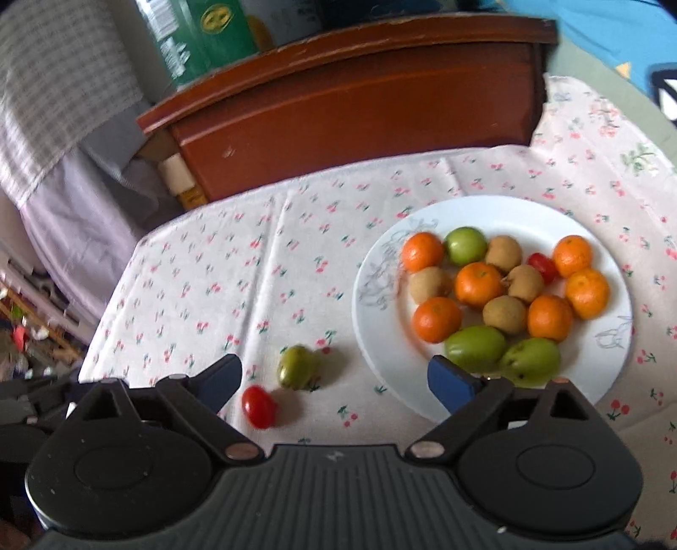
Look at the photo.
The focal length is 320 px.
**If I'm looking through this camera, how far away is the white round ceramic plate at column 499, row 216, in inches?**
around 9.3 inches

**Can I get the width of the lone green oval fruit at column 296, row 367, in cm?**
around 2.4 centimeters

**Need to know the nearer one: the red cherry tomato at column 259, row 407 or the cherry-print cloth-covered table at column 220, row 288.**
the red cherry tomato

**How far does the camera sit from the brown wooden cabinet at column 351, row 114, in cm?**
around 30.4 centimeters

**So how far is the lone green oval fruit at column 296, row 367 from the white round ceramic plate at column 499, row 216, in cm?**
around 20.3 centimeters

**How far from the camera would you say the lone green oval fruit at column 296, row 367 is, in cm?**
around 19.2 centimeters

